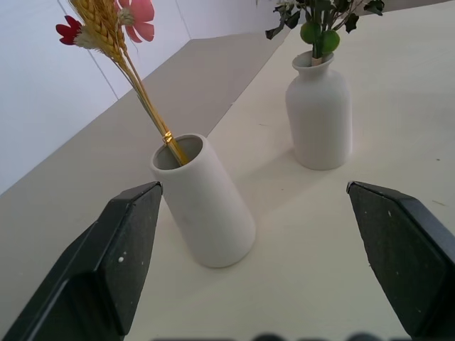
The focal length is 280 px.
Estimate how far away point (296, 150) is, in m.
0.38
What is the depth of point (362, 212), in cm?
9.4
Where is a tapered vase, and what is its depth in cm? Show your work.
Location: (202, 202)
Edges: (172, 217), (235, 185)
Size in the image = sqrt((235 - 172)^2 + (217 - 185)^2) = 71 px
Real size ≈ 6.8 cm
Distance from the camera = focal length * real size / size in the image = 280 * 6.8 / 71 = 26.8 cm
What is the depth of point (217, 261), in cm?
29.3
